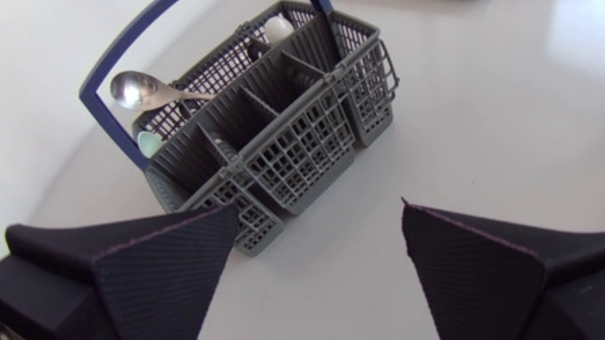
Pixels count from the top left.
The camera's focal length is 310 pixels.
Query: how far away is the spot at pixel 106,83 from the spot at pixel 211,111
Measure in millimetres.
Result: My estimate is 490 millimetres.
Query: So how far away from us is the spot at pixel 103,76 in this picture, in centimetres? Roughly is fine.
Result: The camera is 17 centimetres from the spot at pixel 103,76.
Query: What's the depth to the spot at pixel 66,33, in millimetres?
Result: That's 446 millimetres.
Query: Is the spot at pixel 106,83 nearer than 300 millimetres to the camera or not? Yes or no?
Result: no
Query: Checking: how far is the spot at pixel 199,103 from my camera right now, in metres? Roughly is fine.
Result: Maybe 0.32 metres.
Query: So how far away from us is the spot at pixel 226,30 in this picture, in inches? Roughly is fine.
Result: It's roughly 22 inches from the lens.
